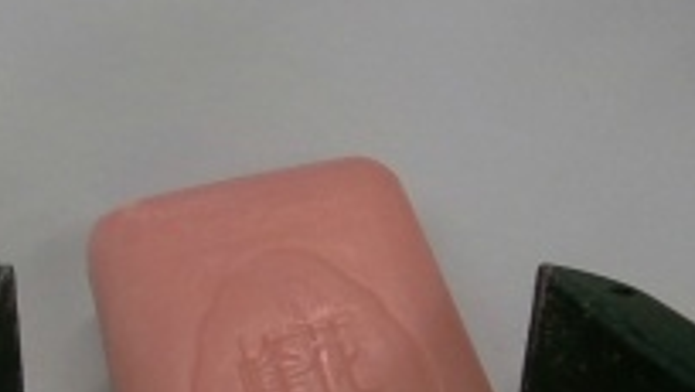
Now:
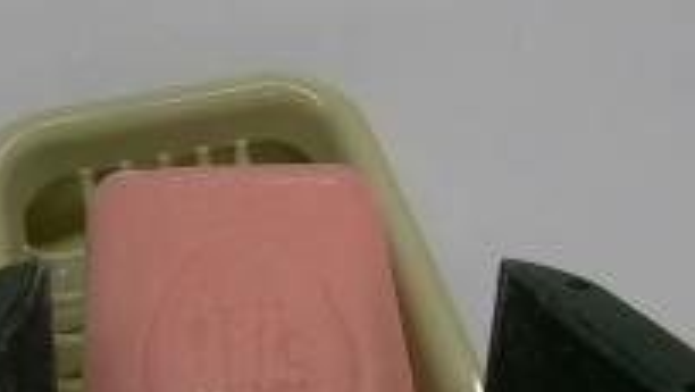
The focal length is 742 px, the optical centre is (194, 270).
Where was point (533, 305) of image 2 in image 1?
on the gripper
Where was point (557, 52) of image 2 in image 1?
out of view
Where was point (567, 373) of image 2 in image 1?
on the gripper
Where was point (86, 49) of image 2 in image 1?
out of view
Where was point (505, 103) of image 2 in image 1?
out of view
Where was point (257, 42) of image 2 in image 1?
out of view
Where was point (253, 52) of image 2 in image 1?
out of view
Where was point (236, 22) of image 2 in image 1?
out of view
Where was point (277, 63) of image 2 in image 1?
out of view
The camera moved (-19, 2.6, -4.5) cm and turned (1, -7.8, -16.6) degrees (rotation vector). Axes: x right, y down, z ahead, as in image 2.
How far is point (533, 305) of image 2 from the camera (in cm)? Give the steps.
Match in image 1: it moves with the camera, so can't triangulate
Depth: about 8.5 cm
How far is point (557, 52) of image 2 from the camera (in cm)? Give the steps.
Match in image 1: out of view, so can't triangulate
Depth: about 20.9 cm
